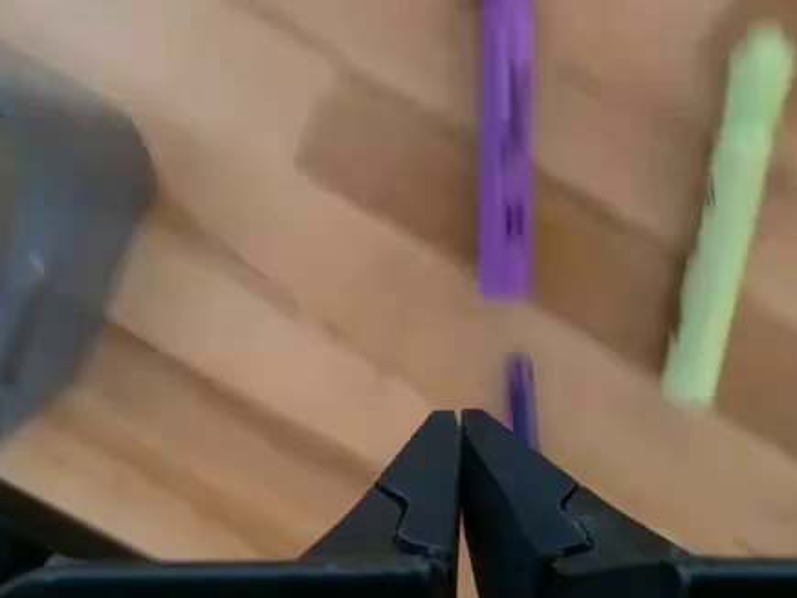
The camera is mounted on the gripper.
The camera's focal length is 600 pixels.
For an arm entering from the right edge of the camera's view, which of the yellow-green marker at [726, 210] or the purple marker at [506, 149] is first in line?
A) the yellow-green marker B) the purple marker
A)
If the arm swaps the places of the purple marker at [506, 149] and the yellow-green marker at [726, 210], which way does the yellow-green marker at [726, 210] travel in the image, right or left?
A) right B) left
B)
